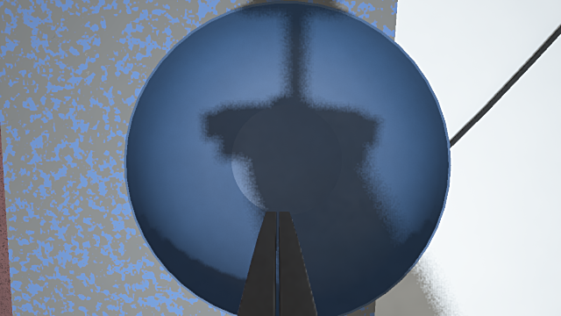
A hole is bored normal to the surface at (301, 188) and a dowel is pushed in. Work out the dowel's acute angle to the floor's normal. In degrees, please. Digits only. 0
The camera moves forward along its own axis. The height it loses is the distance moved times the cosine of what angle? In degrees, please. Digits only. 7
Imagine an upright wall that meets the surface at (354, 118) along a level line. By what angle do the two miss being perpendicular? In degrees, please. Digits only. 28
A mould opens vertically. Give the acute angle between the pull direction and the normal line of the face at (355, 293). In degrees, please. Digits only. 82
